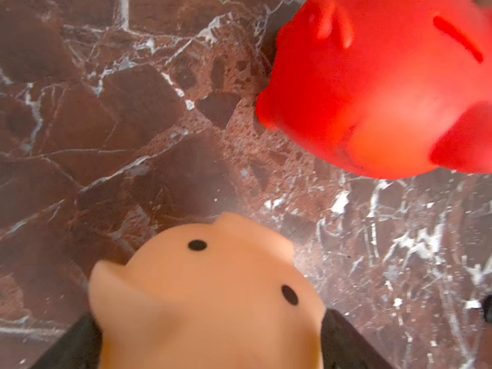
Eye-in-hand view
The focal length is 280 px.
end effector centering move for the red piggy bank at (395, 59) ... 7.8 cm right, 7.2 cm up
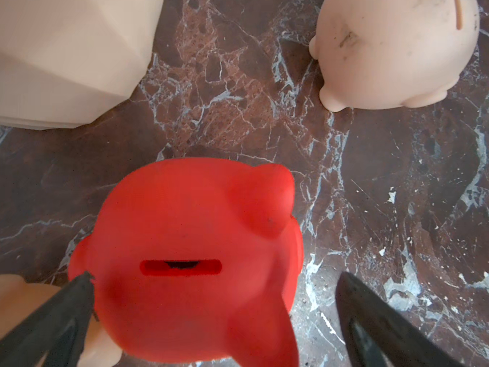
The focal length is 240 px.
end effector centering move for the red piggy bank at (191, 254) ... 0.9 cm left, 0.7 cm up
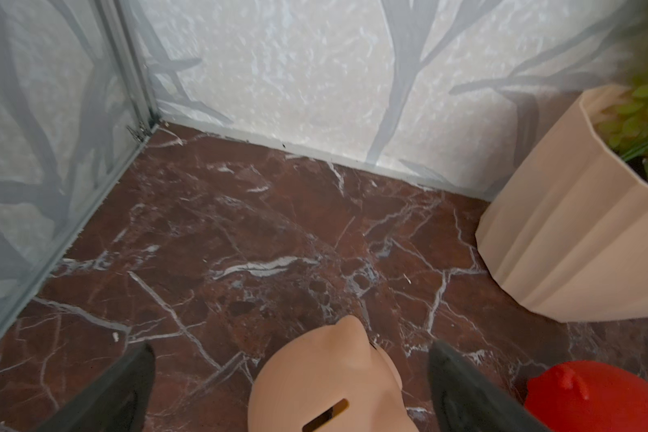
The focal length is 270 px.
end effector centering move for the peach-tan piggy bank at (326, 389) ... 2.5 cm right, 9.3 cm down
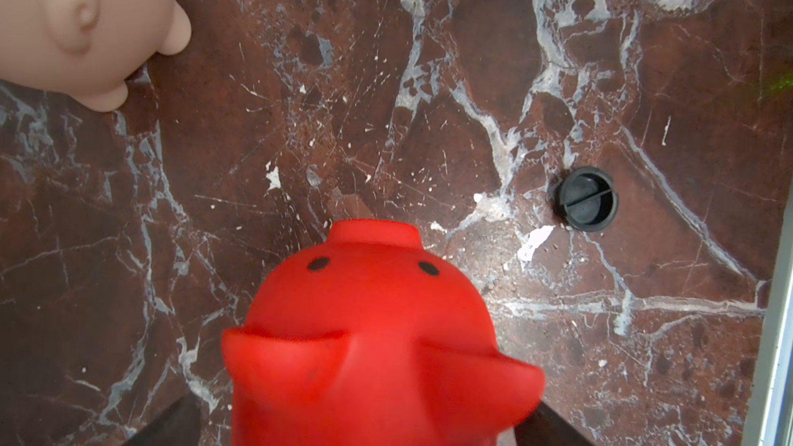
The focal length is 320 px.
end effector centering move for the peach piggy bank at (58, 21) ... 10.5 cm left, 10.0 cm up
